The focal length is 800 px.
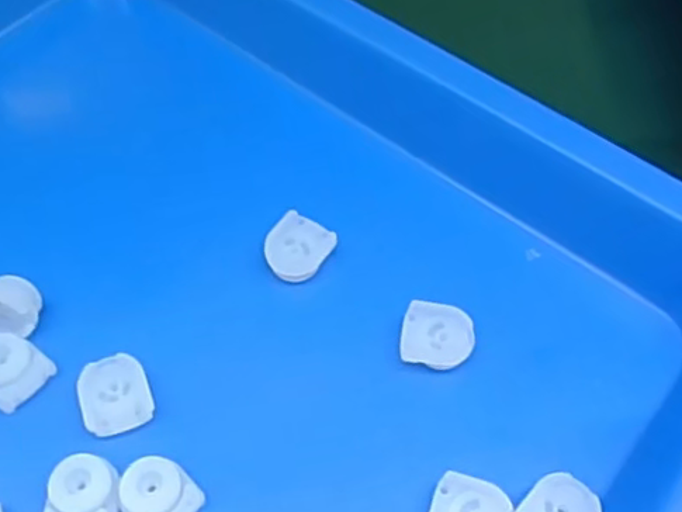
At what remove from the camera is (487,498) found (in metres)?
0.186

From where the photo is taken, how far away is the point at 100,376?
20.0cm

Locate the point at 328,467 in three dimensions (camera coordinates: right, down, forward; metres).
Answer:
(-0.003, 0.053, 0.201)

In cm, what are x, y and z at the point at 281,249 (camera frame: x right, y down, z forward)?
(-1.6, -0.2, 22.4)

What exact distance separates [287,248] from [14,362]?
7.6 centimetres

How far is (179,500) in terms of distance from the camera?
0.186m

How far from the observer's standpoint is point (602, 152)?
222mm

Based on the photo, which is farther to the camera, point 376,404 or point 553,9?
point 553,9

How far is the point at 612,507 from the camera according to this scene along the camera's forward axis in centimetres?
18.4

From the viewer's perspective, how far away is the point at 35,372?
0.206 metres

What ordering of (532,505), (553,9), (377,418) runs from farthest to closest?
1. (553,9)
2. (377,418)
3. (532,505)

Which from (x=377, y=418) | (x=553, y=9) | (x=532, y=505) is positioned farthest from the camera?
(x=553, y=9)

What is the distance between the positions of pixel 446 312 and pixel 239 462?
6.5cm

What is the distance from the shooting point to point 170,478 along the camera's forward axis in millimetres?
188

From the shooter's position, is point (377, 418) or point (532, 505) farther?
point (377, 418)

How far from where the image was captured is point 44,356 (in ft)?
0.688

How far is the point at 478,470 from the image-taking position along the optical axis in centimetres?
19.9

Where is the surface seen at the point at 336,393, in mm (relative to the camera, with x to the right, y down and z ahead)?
(-1, 36, 214)

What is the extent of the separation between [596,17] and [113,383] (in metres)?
0.215

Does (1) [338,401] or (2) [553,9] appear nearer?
(1) [338,401]

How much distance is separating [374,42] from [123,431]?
0.135 metres

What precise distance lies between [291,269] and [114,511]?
3.01 inches

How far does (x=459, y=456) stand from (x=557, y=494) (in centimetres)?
2.6
